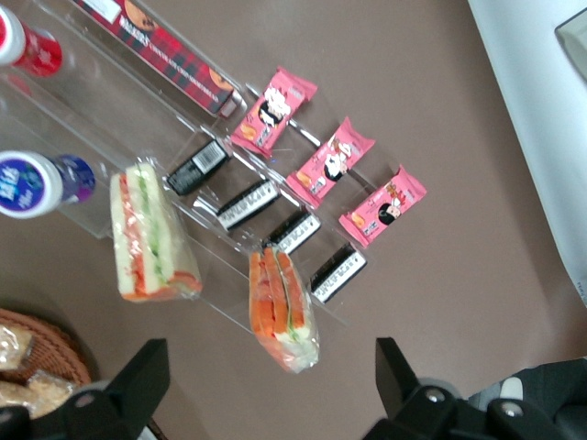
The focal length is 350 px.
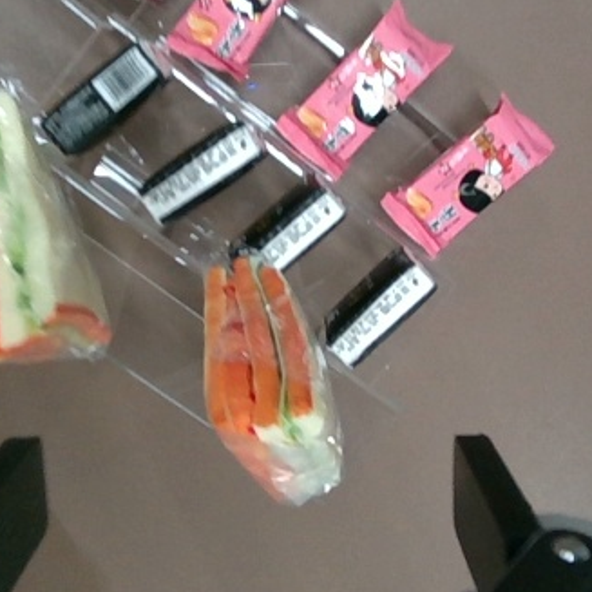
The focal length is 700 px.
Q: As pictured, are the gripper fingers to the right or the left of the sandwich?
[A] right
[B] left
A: [A] right
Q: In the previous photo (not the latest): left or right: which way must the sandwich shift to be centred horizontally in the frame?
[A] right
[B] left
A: [A] right
